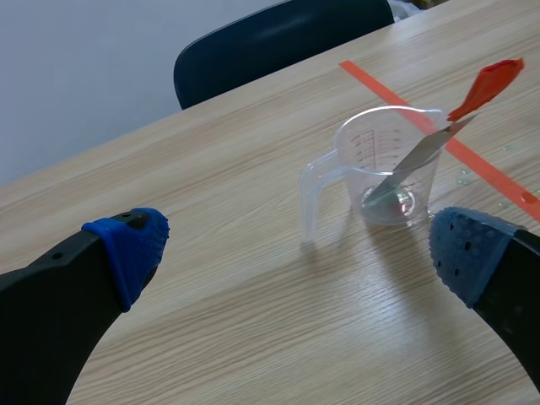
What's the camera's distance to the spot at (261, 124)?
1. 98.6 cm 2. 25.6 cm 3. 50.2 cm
3

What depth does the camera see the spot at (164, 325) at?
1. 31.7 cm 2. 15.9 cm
1

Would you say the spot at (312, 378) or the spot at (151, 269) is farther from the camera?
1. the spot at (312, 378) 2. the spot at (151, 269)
1

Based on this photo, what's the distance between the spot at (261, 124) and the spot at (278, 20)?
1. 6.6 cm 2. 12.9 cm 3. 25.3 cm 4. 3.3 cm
3

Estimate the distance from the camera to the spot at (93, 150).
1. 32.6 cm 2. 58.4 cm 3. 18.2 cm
2

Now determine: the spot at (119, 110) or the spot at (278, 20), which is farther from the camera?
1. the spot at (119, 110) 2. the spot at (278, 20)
1

